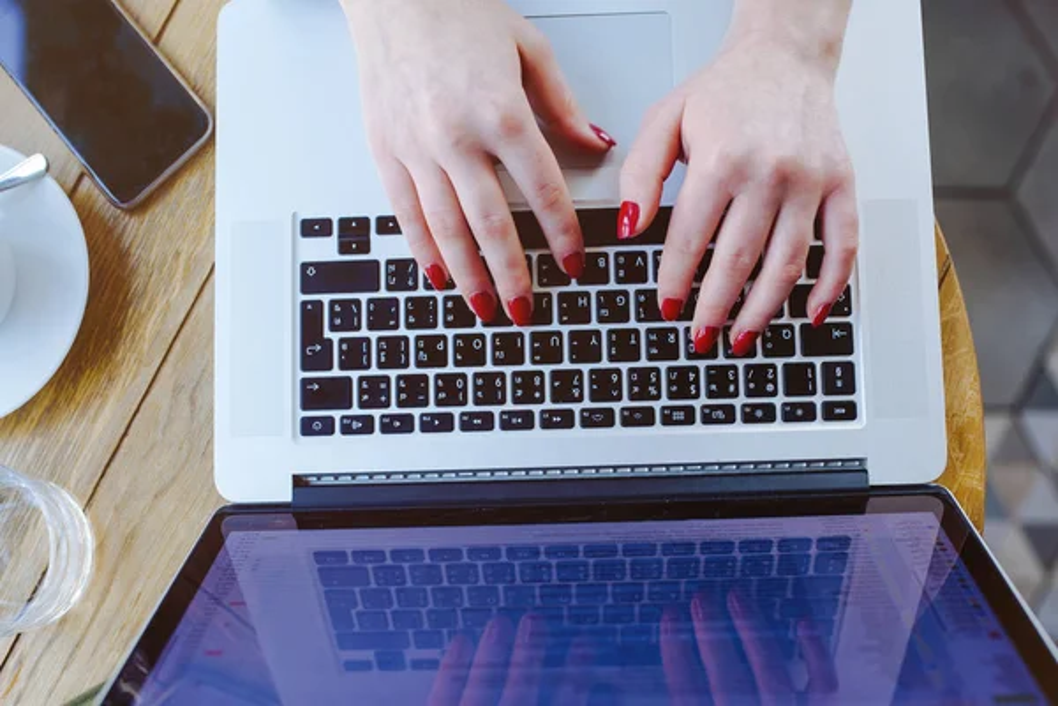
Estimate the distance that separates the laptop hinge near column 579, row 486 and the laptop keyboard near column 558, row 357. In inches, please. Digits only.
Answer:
2.5
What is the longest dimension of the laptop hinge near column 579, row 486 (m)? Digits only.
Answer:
0.280
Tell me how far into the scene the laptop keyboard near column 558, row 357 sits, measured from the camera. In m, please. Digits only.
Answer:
0.655
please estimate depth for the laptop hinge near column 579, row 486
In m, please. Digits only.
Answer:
0.661
